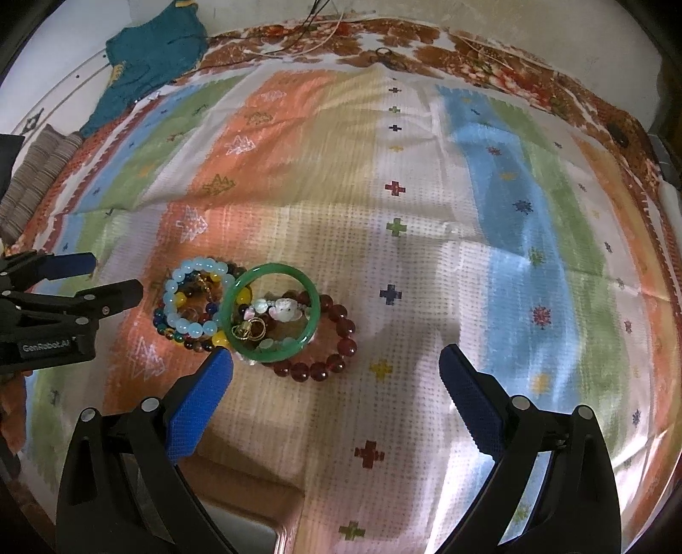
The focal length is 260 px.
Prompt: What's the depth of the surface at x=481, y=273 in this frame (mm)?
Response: From the viewpoint of this photo, the surface at x=481, y=273 is 193 millimeters away.

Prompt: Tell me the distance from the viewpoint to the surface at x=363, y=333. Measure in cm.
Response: In this image, the depth of the surface at x=363, y=333 is roughly 18.0 centimeters.

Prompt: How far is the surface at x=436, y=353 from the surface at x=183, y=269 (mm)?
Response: Going straight from the surface at x=436, y=353 to the surface at x=183, y=269 covers 209 millimeters.

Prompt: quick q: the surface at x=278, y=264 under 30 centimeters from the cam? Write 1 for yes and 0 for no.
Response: 1

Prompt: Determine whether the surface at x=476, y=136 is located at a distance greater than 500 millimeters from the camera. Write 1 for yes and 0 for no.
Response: 0

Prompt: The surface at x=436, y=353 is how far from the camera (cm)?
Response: The surface at x=436, y=353 lies at roughly 16.9 centimeters from the camera.

